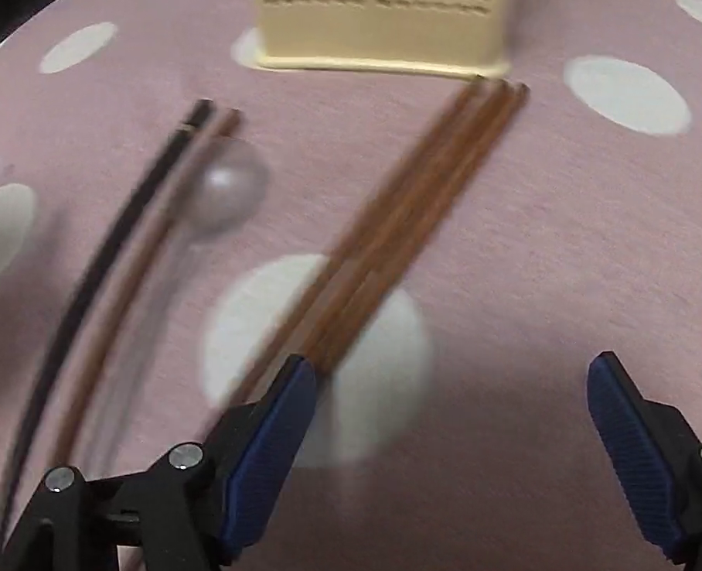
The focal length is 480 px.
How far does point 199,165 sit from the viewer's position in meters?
0.173

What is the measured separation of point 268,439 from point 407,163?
12.4 centimetres

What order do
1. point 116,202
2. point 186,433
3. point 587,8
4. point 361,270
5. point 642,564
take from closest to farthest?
point 642,564, point 186,433, point 361,270, point 116,202, point 587,8

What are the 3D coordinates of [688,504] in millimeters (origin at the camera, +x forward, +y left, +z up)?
(58, -53, -39)

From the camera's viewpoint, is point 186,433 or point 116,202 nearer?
point 186,433

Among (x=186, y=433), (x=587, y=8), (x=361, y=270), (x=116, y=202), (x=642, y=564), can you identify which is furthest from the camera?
(x=587, y=8)

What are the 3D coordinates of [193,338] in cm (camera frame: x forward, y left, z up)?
(14.9, 5.2, -1.8)

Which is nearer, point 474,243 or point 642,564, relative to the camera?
point 642,564

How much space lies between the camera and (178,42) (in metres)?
0.264

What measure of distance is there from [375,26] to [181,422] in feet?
0.607

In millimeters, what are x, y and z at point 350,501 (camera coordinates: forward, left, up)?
(118, 2, -58)

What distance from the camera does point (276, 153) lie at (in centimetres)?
19.3

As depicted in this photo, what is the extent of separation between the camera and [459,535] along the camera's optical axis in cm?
10.9

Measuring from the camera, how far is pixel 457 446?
0.403ft

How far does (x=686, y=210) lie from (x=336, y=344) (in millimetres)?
146

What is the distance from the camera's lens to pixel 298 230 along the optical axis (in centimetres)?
16.9

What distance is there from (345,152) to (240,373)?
9.8 cm

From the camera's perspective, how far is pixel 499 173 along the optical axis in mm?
175

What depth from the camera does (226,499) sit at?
74 millimetres

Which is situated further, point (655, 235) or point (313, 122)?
point (313, 122)

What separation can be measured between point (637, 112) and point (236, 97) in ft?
0.657

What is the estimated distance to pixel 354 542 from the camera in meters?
0.112

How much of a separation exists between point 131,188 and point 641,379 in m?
0.209
